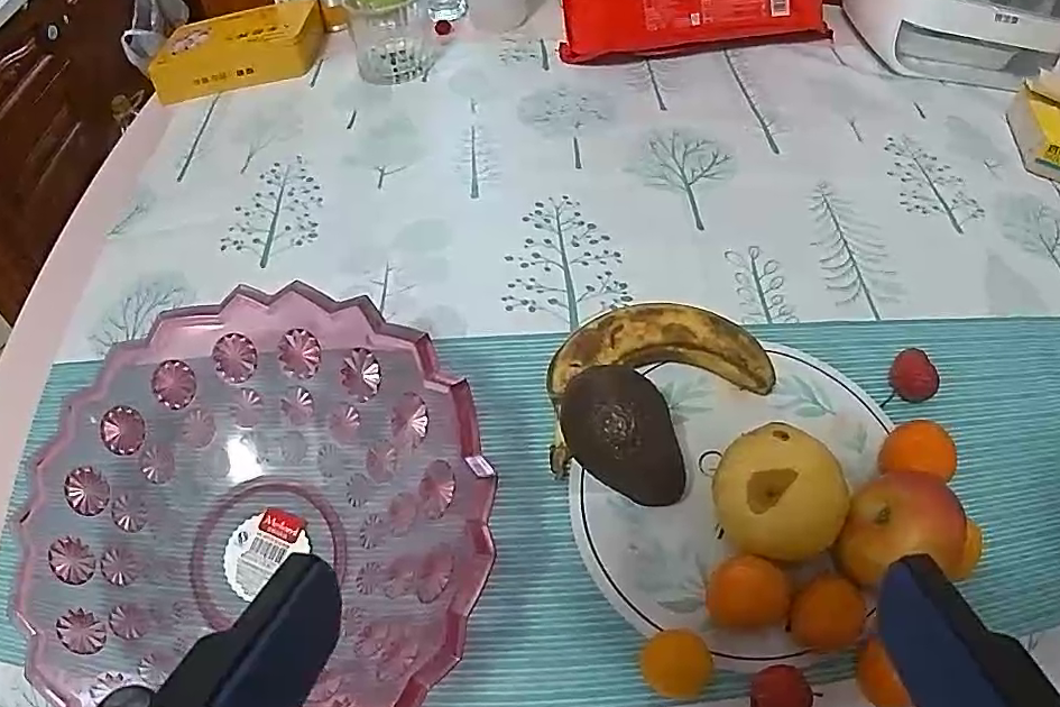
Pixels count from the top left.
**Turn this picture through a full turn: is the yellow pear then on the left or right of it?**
right

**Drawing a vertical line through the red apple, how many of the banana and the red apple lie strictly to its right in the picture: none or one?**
none

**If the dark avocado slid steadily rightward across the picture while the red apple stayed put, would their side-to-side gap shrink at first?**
yes

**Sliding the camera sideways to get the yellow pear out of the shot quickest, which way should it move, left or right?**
left

